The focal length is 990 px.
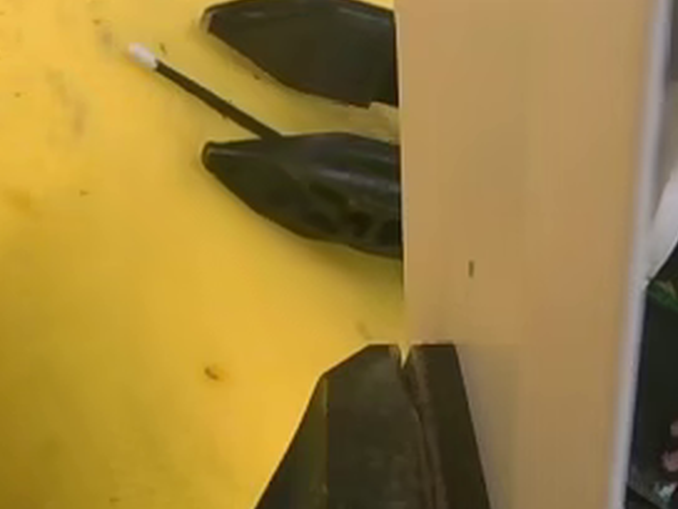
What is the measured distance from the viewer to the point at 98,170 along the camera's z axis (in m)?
0.193

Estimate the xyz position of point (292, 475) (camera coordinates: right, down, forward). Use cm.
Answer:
(-0.3, 1.7, 7.3)

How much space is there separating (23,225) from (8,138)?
0.067 feet

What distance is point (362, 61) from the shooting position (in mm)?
260

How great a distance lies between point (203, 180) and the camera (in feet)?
0.702

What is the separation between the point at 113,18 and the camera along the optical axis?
0.745ft

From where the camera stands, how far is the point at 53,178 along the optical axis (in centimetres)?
18.3

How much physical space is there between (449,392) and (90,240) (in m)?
0.118

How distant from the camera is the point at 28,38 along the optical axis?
0.203 m

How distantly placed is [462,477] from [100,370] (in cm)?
10.6

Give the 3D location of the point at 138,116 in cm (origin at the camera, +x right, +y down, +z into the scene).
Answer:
(-4.2, -2.9, 21.2)

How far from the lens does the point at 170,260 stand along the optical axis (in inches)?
7.54

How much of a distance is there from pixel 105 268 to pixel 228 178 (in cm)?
4.7

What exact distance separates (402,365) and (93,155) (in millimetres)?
117

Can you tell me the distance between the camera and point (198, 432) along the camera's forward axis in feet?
0.555

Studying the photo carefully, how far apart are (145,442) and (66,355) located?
0.75 inches

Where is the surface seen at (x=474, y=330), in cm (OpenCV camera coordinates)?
(1.0, 0.6, 7.1)

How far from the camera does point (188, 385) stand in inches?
6.87
